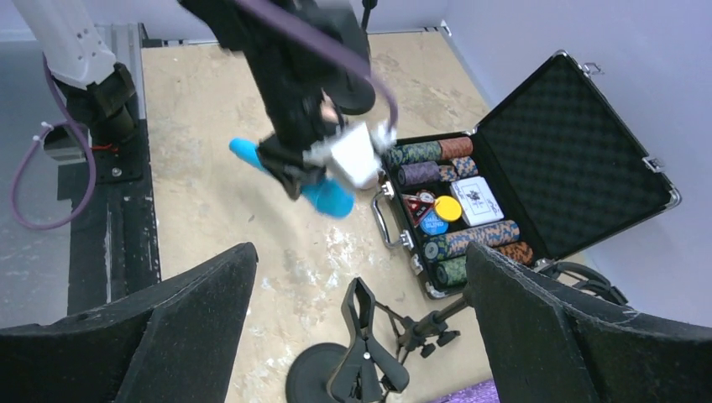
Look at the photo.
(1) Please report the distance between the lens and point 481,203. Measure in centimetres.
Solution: The depth is 65.7cm.
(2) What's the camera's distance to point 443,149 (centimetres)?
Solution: Estimated at 68.5cm.
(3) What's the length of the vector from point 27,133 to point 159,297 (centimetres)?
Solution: Best guess: 71.4cm.
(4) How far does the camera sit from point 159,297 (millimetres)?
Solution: Depth: 89mm.
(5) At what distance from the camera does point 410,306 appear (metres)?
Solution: 0.569m from the camera.
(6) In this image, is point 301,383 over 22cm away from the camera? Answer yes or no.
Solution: yes
